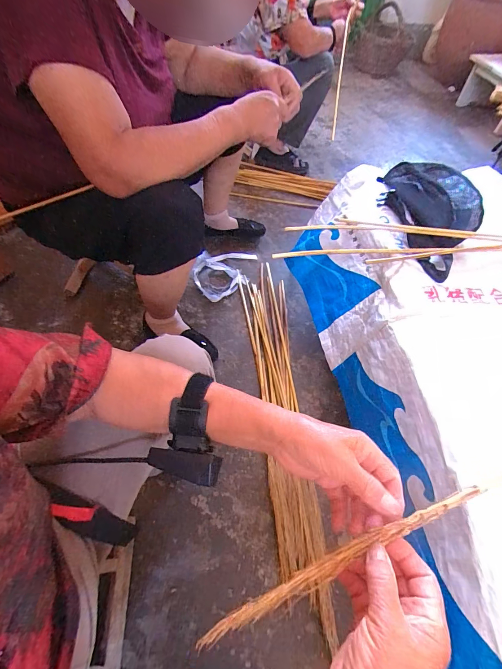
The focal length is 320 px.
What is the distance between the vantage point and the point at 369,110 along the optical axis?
1673 mm

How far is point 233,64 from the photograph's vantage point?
68.3 centimetres

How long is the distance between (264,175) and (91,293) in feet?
2.811

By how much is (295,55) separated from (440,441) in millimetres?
1407

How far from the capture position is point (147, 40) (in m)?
0.554

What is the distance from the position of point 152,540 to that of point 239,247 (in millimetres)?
913

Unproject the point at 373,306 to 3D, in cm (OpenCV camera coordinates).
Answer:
(25.1, -5.7, 64.7)

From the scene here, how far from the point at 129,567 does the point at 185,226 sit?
62.8 cm

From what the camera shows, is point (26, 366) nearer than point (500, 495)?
Yes

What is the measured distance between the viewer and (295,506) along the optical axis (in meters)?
0.644

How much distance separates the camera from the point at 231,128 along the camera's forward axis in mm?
559

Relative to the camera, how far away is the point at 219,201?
1054 mm

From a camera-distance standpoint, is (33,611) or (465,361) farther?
(465,361)

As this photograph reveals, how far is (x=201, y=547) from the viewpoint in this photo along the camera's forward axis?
2.018 feet

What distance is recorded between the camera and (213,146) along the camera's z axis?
1.729 feet

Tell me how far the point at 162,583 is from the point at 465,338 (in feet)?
2.280

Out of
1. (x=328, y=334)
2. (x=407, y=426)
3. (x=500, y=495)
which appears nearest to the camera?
(x=500, y=495)

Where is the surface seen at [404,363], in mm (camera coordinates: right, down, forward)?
(262, 50, 541)

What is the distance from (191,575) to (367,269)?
0.700m

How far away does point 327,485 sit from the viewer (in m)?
0.317

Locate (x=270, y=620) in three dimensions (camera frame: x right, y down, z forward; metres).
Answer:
(0.035, 0.515, 0.569)

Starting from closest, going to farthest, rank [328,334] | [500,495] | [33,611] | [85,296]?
1. [33,611]
2. [500,495]
3. [328,334]
4. [85,296]
